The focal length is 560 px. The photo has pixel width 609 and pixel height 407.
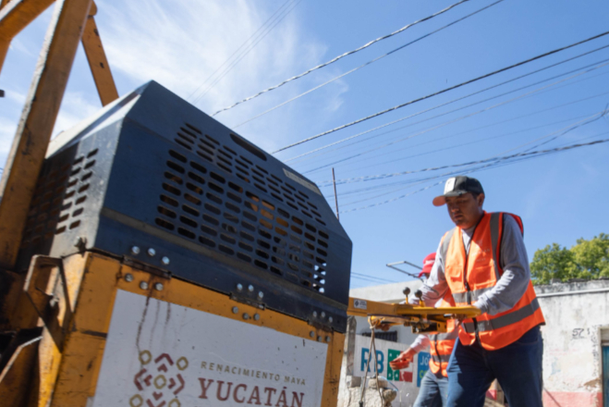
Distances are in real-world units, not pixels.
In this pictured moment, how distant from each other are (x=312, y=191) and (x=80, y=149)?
73 centimetres

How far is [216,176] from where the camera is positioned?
56.8 inches

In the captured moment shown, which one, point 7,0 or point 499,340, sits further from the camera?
point 499,340

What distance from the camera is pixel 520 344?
9.05 ft

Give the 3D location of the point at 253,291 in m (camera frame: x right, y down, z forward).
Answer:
(-0.12, 0.22, 1.40)

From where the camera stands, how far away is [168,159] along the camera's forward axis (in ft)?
4.41

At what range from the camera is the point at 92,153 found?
133 cm

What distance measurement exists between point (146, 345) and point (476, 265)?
226 centimetres

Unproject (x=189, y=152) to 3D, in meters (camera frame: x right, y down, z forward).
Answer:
(-0.27, -0.11, 1.40)

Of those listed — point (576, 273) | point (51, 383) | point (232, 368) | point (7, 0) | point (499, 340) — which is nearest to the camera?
point (51, 383)

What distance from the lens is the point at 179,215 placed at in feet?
4.32

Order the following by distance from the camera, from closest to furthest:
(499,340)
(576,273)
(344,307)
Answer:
(344,307) < (499,340) < (576,273)

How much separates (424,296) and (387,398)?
730cm

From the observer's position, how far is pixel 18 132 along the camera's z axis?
5.00 feet

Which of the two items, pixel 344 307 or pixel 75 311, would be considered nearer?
pixel 75 311

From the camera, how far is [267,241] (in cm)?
150

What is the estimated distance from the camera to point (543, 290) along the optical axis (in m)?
15.0

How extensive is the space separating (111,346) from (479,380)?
2327 millimetres

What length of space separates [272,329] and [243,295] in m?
0.13

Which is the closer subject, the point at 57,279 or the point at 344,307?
the point at 57,279

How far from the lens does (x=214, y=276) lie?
1.32m

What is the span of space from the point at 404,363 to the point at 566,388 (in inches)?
483

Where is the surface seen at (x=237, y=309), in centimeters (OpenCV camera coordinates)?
(-16, 26, 135)
